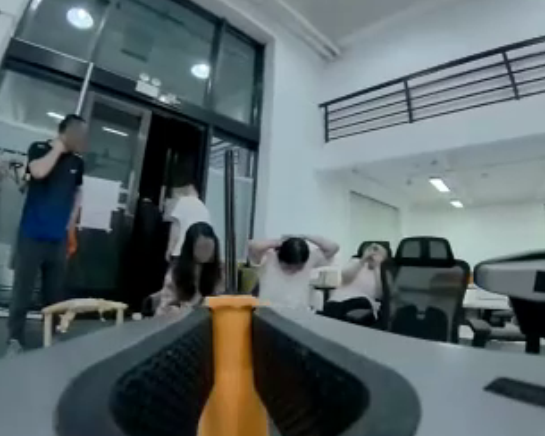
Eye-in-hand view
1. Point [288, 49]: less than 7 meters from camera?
yes
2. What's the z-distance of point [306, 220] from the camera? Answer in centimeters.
425 centimeters
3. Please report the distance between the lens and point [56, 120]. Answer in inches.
79 inches
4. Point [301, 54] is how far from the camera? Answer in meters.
4.29 meters
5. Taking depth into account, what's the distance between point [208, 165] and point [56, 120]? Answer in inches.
72 inches
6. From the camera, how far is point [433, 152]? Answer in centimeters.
334 centimeters
